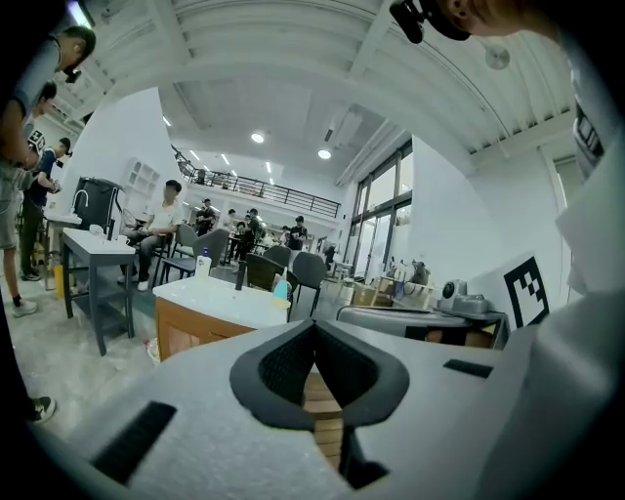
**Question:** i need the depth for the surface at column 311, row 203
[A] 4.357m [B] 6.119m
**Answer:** B

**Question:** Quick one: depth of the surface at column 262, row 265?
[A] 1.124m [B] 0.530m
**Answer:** A

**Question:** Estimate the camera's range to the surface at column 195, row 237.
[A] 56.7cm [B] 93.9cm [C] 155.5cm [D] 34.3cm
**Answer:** C

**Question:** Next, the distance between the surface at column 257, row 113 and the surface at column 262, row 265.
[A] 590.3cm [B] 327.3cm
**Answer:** A

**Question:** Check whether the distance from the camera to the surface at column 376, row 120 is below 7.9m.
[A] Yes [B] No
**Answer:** A

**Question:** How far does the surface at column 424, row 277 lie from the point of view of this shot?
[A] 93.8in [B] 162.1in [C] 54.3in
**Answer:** C

